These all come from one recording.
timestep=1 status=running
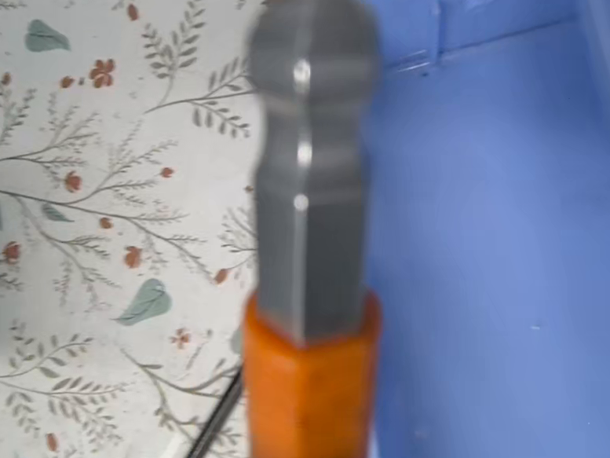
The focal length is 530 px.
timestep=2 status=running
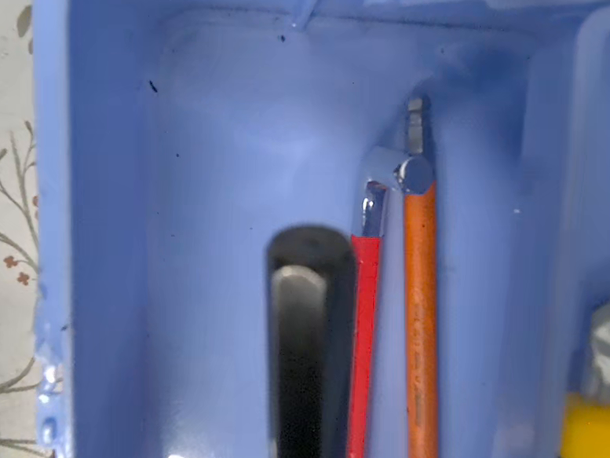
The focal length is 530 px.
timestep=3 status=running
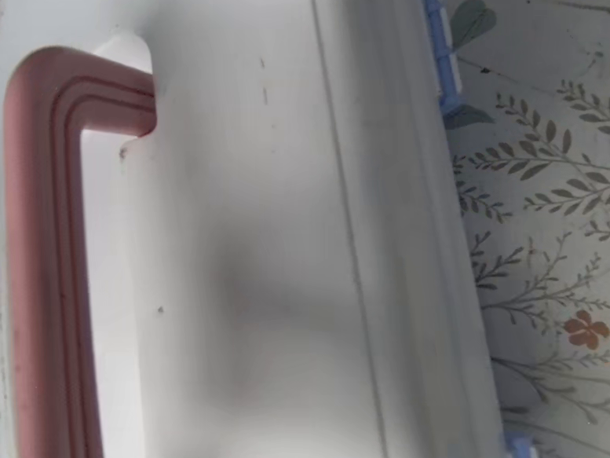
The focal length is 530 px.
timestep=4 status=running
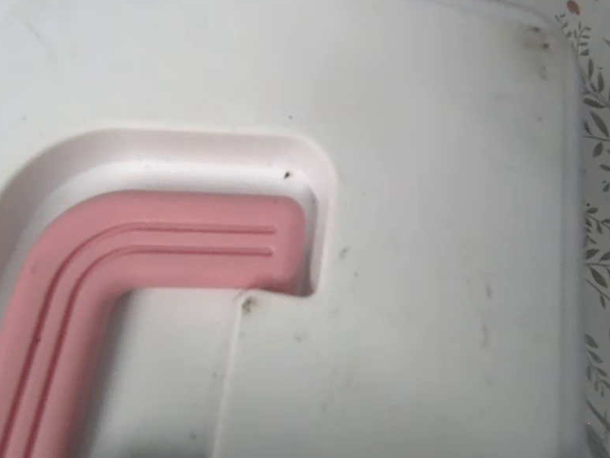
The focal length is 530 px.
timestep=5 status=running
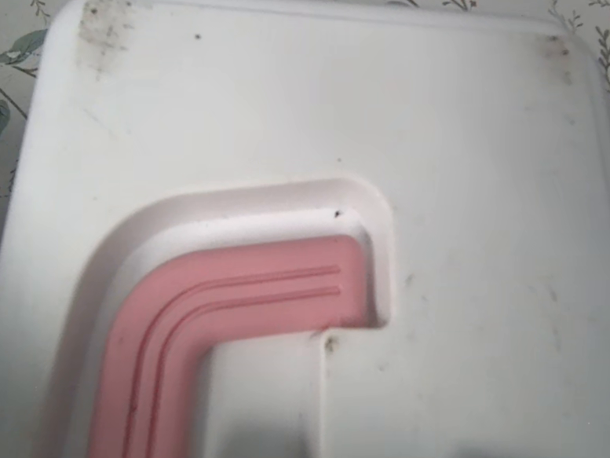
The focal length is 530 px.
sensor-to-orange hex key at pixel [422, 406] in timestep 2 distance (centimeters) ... 19
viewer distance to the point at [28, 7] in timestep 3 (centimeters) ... 18
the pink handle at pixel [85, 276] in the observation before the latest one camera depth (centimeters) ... 10
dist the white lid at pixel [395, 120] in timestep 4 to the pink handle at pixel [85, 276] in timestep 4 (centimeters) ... 7
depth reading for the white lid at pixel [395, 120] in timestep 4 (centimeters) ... 11
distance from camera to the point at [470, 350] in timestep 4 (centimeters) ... 10
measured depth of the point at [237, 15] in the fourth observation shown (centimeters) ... 11
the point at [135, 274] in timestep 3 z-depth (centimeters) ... 15
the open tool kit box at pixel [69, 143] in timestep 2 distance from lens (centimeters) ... 10
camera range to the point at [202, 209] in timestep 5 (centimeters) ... 11
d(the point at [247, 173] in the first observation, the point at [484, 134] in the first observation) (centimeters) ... 12
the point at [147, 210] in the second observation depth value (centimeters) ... 18
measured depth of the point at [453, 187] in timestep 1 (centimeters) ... 25
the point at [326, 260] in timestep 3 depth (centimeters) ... 12
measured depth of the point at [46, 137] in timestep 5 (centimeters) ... 11
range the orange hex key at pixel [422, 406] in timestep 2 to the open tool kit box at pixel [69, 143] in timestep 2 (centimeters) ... 14
